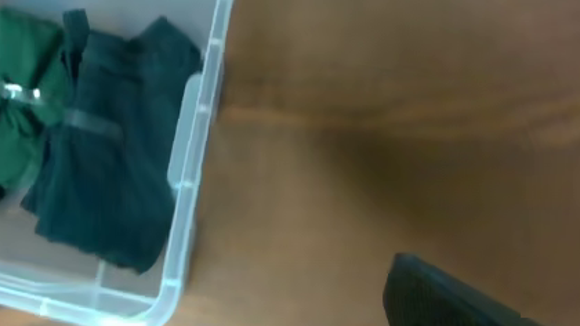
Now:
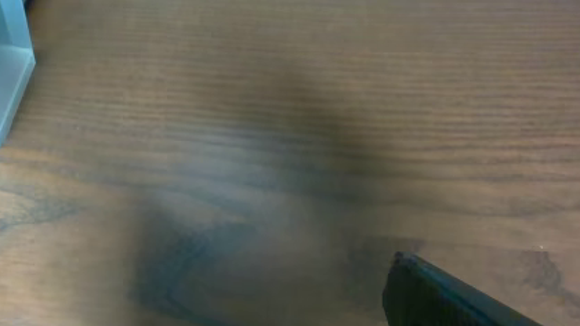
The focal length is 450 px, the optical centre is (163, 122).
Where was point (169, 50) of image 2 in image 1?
[287, 218]
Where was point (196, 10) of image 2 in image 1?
[305, 182]
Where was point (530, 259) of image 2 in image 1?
out of view
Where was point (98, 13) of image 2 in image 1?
[234, 185]
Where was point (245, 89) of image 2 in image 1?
[343, 252]
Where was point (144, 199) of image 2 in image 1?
out of view
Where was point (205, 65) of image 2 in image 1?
[313, 232]
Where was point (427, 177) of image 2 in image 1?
out of view
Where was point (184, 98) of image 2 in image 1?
[300, 260]
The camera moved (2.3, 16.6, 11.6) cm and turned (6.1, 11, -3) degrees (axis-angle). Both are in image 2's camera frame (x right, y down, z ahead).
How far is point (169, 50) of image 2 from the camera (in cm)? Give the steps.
Match in image 1: (287, 218)
Lens distortion: small
Corrected for the turn = (287, 218) rotated by (-6.1, -11, 3) degrees = (194, 270)
Shift in y = 270 - 50 = 220 px
Pixels from centre = 270 - 122 = 148 px
Depth = (focal length * move down - pixels from centre * move ahead) / shift = (450 * 16.6 - 148 * 11.6) / 220 = (7470 - 1716.8) / 220 = 5753.2 / 220 = 26.2 cm
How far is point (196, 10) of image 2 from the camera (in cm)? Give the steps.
Match in image 1: (305, 182)
Lens distortion: small
Corrected for the turn = (305, 182) rotated by (-6.1, -11, 3) degrees = (212, 233)
Shift in y = 233 - 10 = 223 px
Pixels from centre = 233 - 122 = 111 px
Depth = (focal length * move down - pixels from centre * move ahead) / shift = (450 * 16.6 - 111 * 11.6) / 223 = (7470 - 1287.6) / 223 = 6182.4 / 223 = 27.7 cm
